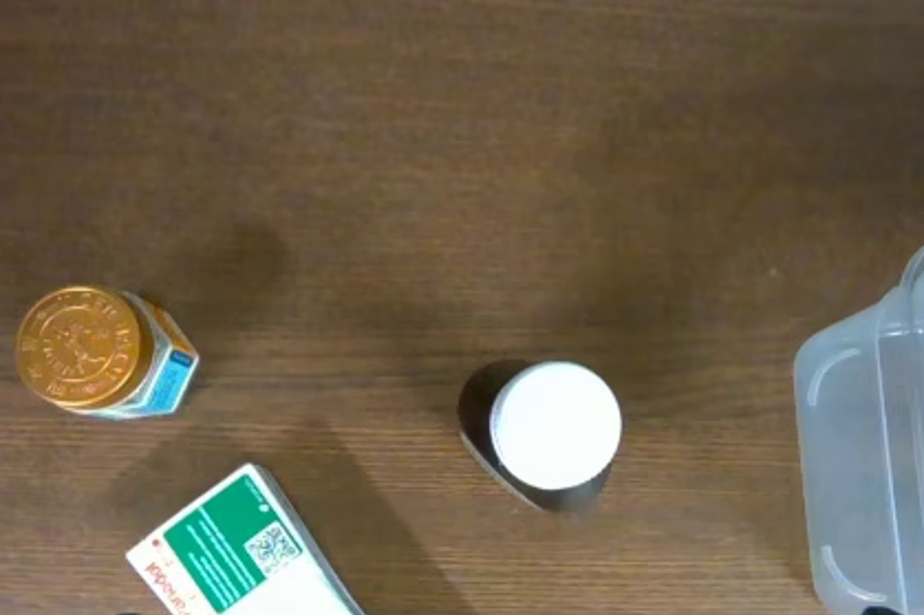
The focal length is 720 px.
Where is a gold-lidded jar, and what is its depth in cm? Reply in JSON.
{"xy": [82, 333], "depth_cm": 22.1}
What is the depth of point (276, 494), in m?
0.246
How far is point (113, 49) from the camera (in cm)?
28.6
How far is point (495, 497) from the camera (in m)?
0.274
